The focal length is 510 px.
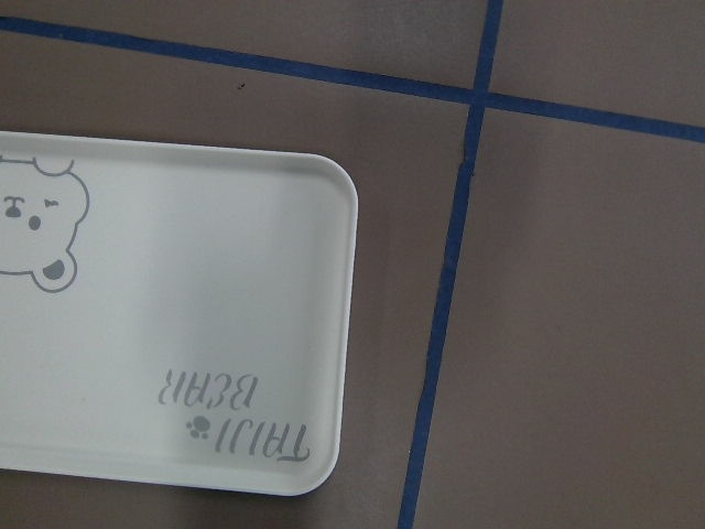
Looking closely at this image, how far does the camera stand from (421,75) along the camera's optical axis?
34.4 centimetres

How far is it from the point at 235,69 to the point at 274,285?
5.88 inches

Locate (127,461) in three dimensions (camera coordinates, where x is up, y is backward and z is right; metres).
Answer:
(-0.134, -0.344, -0.153)

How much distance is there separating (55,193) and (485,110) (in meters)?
0.297

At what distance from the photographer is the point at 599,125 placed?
343 millimetres

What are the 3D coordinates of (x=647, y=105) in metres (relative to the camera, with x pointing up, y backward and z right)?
(0.106, -0.342, 0.198)

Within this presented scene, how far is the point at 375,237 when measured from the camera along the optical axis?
34.4 cm

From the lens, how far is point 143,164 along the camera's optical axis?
13.60 inches

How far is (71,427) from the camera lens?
0.346 metres

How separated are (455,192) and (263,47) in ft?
0.535

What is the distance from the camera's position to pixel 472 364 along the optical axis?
344 mm

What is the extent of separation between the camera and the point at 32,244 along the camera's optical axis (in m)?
0.347

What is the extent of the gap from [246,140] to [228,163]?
20 mm

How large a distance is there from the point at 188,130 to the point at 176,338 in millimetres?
142

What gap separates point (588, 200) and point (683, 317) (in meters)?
0.102

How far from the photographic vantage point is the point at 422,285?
1.128ft

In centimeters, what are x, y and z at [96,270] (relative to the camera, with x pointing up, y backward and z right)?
(-0.5, -34.6, -17.5)

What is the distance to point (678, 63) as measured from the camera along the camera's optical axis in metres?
0.342
